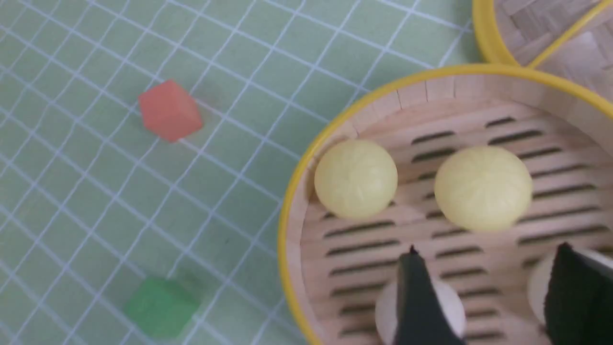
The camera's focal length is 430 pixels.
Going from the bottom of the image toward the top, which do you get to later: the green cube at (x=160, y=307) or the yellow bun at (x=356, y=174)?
the yellow bun
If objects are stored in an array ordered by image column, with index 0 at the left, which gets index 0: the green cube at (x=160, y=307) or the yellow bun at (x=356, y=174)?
the green cube
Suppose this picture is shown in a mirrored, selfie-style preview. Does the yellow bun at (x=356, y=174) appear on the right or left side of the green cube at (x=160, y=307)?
left
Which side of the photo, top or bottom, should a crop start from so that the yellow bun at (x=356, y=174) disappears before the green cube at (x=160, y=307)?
top
